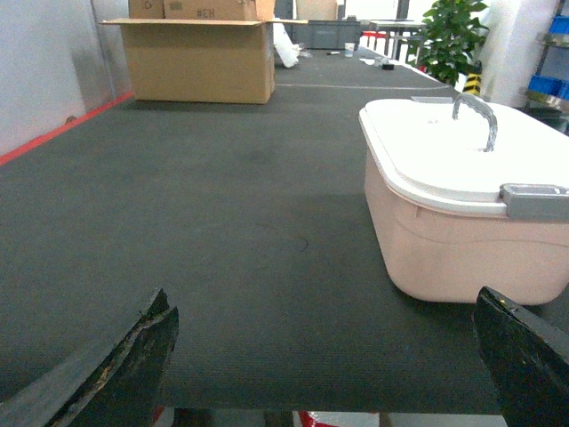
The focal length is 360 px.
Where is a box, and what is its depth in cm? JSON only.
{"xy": [462, 240], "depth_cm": 32.6}
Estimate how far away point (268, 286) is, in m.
0.426
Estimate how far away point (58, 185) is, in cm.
65.5
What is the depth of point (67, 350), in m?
0.347
